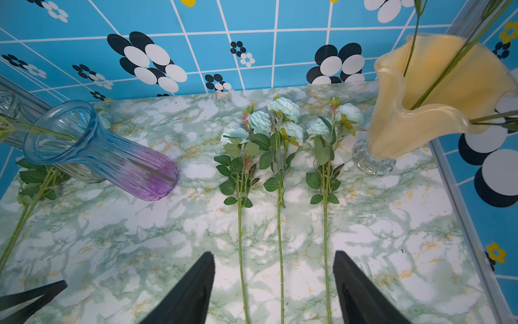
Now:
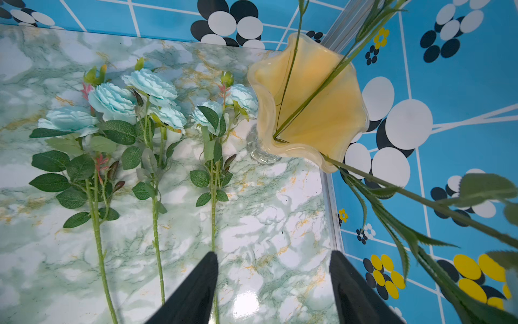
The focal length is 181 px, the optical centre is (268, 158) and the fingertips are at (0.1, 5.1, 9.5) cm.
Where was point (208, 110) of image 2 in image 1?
[325, 118]
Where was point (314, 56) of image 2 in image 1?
[434, 45]
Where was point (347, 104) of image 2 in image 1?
[483, 76]
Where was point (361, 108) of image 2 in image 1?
[506, 75]
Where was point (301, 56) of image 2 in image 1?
[418, 50]
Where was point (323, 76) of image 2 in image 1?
[446, 62]
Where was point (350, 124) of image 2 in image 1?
[493, 91]
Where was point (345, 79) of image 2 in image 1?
[476, 56]
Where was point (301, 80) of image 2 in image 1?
[419, 73]
